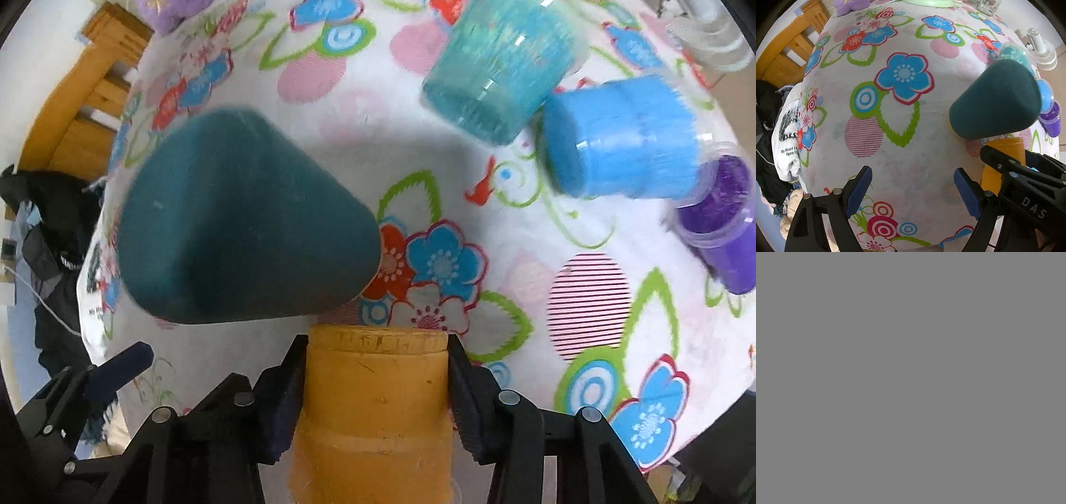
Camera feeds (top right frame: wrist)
Report the depth value at the spot at column 966, row 73. Measure in centimetres. Round it.
=> 16
I want to know how far the spot at column 901, row 120 is from the camera. Measure in centimetres. Round it.
=> 15
i need the depth for the spot at column 825, row 194
Measure in centimetres. Round it.
=> 14
Which is closer: the spot at column 938, row 34, the spot at column 834, row 188?
=> spot at column 834, row 188
